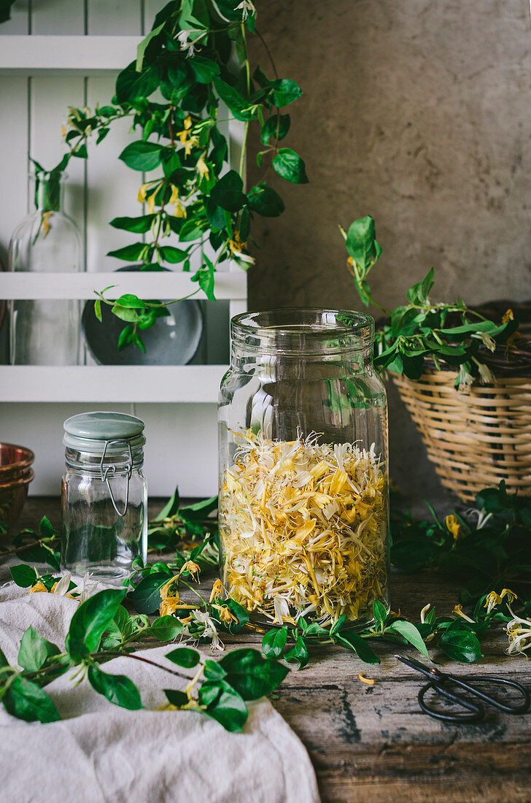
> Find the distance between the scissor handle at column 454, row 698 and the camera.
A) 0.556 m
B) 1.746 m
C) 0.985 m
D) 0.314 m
A
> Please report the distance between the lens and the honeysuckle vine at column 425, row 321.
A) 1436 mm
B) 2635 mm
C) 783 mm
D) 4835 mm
C
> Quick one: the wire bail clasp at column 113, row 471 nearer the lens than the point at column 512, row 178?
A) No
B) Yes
B
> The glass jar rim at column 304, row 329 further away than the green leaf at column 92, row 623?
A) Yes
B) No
A
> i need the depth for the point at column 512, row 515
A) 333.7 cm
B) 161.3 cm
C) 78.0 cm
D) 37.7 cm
C
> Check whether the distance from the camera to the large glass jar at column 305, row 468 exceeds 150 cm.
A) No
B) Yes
A
